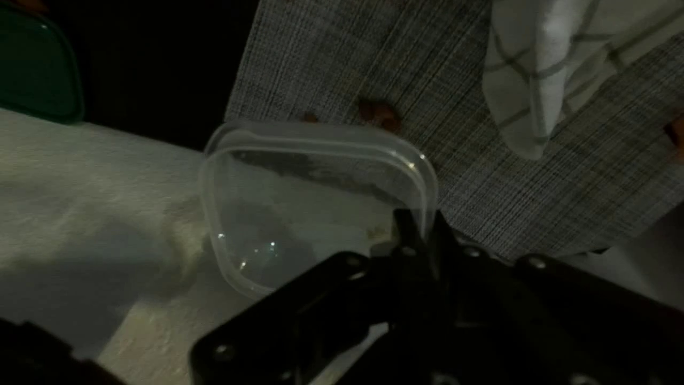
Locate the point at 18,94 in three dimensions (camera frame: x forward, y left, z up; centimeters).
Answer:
(28.3, 23.4, 7.1)

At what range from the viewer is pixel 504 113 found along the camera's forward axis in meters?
0.240

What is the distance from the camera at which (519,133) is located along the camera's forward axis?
233 mm

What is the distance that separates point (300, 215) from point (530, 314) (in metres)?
0.136

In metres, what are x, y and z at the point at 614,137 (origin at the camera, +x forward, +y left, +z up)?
(0.268, -0.185, 0.039)

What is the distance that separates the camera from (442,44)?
23.3cm

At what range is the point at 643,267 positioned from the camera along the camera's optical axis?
0.361m

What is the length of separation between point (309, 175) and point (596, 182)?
9.12 inches

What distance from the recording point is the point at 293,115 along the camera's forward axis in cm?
27.9

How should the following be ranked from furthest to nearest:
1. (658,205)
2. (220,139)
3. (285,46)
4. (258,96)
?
(658,205)
(258,96)
(285,46)
(220,139)

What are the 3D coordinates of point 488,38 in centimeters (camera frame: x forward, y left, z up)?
(22.9, -8.4, 9.1)

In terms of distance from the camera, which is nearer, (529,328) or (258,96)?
(529,328)

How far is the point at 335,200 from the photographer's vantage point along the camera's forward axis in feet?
0.658

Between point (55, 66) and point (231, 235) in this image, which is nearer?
point (231, 235)

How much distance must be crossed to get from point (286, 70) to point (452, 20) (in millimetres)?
106

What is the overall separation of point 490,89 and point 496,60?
0.020 metres

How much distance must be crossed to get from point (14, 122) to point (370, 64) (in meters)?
0.269

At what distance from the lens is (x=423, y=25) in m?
0.226

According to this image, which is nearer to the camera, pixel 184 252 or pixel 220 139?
pixel 220 139

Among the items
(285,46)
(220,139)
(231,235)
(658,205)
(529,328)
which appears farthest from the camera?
(658,205)

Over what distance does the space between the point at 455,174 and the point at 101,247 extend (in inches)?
10.28

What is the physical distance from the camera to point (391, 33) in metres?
0.231

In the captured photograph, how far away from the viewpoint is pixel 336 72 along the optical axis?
9.93 inches
